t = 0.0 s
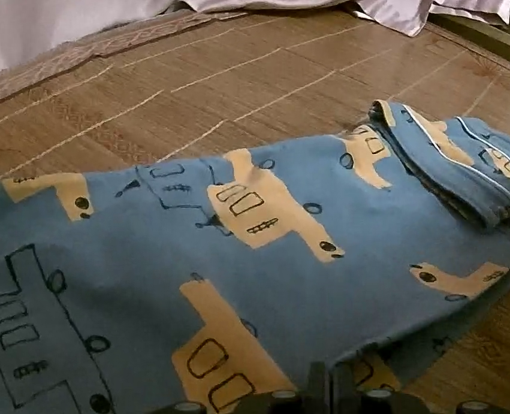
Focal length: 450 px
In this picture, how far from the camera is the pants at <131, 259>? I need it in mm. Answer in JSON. {"estimate_mm": 195}
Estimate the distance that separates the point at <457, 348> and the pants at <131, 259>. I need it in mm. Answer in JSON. {"estimate_mm": 153}
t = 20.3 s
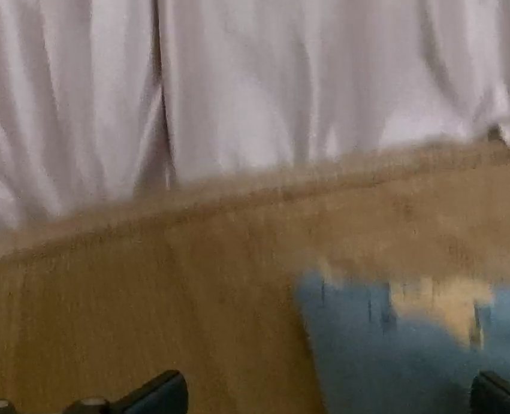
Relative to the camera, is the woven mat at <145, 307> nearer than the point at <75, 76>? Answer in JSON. {"estimate": true}
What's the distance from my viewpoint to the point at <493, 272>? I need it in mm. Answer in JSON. {"estimate_mm": 272}
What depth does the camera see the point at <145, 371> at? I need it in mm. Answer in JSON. {"estimate_mm": 220}
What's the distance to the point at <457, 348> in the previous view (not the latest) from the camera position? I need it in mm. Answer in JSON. {"estimate_mm": 175}
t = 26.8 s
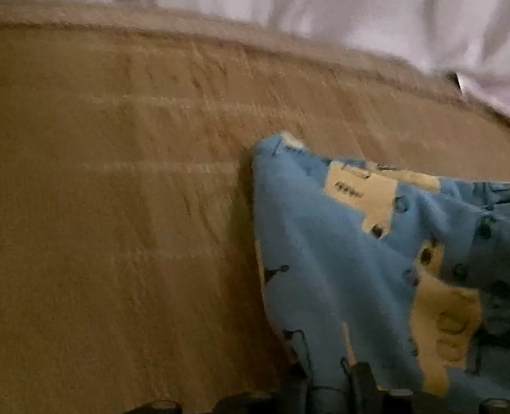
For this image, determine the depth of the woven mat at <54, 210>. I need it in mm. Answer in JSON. {"estimate_mm": 200}
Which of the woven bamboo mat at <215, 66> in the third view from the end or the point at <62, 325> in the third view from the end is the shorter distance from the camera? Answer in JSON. {"estimate": "point at <62, 325> in the third view from the end"}
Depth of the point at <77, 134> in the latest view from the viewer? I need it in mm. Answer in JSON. {"estimate_mm": 236}
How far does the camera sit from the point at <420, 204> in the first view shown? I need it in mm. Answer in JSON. {"estimate_mm": 253}
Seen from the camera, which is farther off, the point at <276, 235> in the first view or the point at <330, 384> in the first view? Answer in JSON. {"estimate": "point at <276, 235> in the first view"}
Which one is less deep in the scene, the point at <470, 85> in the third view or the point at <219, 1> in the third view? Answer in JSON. {"estimate": "point at <219, 1> in the third view"}
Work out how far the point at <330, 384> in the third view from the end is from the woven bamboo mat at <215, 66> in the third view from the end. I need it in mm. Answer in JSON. {"estimate_mm": 328}
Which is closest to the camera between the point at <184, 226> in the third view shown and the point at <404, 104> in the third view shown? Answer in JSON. {"estimate": "point at <184, 226> in the third view shown"}
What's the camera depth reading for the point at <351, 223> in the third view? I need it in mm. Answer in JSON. {"estimate_mm": 202}
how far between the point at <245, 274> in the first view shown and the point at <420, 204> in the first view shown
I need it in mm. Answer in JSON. {"estimate_mm": 122}
